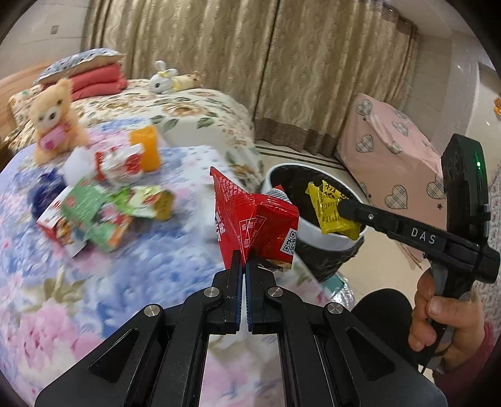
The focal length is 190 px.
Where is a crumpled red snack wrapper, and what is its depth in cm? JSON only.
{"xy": [254, 222], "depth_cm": 11.2}
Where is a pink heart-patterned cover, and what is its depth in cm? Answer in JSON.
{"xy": [391, 147], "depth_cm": 110.3}
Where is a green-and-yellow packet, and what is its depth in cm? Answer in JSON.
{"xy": [147, 200], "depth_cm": 22.8}
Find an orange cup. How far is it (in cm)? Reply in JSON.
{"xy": [146, 147], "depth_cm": 29.5}
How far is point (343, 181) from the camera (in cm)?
156.1
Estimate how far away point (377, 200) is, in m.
1.278
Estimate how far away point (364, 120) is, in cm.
138.8
